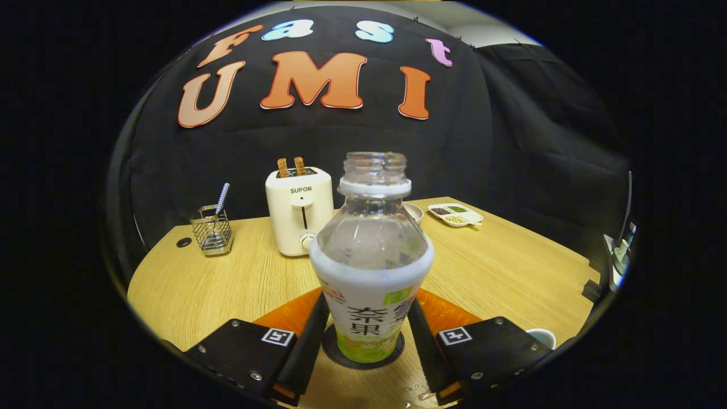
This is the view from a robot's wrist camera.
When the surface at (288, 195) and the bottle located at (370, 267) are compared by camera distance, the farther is the surface at (288, 195).
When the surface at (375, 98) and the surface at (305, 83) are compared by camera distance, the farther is the surface at (375, 98).
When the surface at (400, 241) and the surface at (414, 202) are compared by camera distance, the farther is the surface at (414, 202).
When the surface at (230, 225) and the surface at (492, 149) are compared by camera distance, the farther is the surface at (492, 149).
